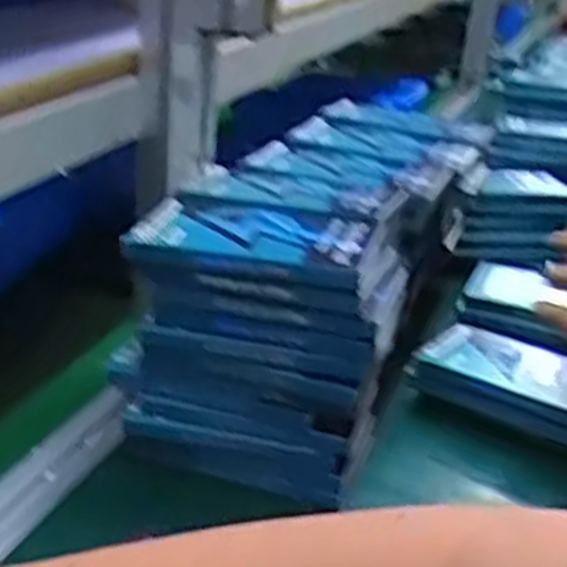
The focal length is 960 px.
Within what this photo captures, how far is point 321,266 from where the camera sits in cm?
50.8

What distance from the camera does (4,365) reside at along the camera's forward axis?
0.862 metres

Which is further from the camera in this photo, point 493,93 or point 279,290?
point 493,93

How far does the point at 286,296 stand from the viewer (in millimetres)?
519

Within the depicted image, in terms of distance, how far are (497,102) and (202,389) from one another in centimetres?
104.9

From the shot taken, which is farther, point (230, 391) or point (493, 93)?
point (493, 93)

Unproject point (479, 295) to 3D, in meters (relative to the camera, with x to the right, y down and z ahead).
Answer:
(0.161, 0.011, 0.806)

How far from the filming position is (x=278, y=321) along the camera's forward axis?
20.90 inches

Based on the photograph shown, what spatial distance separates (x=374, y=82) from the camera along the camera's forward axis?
1.480m

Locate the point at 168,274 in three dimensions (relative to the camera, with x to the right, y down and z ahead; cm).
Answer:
(-6.4, -0.5, 53.3)

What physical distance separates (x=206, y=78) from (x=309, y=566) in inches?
15.77

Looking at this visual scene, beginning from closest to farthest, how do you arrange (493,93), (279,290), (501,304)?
(279,290), (501,304), (493,93)

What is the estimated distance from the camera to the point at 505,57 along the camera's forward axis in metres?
1.869

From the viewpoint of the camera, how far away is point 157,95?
0.631 m

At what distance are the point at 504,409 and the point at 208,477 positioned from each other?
209 mm

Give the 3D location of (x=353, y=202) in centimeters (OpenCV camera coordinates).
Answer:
(4.3, -5.0, 60.8)

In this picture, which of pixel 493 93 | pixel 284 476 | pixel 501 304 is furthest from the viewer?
pixel 493 93

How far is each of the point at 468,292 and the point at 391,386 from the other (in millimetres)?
157

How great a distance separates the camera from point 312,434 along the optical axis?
0.556 meters

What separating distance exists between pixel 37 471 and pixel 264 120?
2.719 feet

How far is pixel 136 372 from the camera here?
0.583 meters

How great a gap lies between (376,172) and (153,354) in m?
0.218

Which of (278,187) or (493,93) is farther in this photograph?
(493,93)
